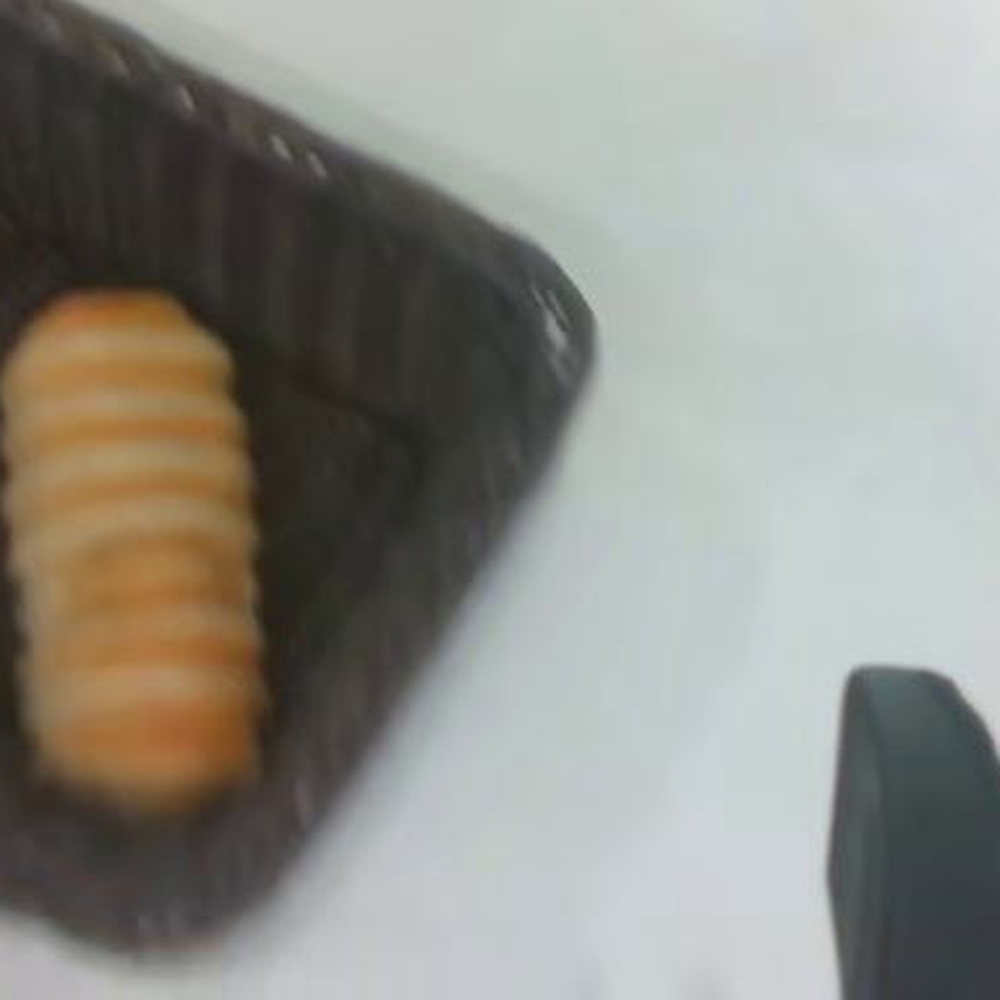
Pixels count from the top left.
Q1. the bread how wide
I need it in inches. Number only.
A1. 2.5

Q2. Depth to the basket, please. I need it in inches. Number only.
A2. 16.2

